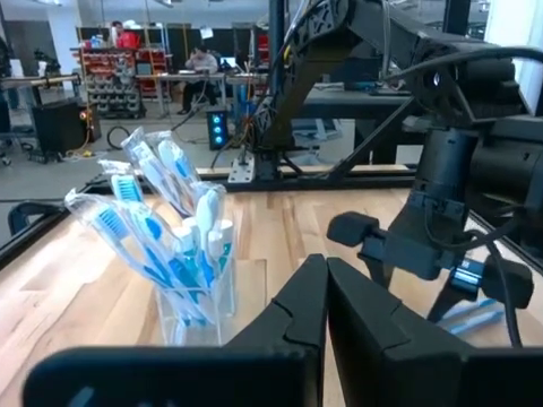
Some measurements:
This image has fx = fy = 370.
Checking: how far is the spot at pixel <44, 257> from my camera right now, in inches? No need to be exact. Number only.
23
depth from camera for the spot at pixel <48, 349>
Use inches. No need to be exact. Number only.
16
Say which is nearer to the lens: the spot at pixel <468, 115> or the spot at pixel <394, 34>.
spot at pixel <468, 115>
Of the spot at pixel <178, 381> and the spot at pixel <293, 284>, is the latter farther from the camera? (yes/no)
yes
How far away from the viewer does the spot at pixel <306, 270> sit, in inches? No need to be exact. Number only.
4
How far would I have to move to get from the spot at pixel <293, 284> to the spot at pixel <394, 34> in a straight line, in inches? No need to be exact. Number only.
14
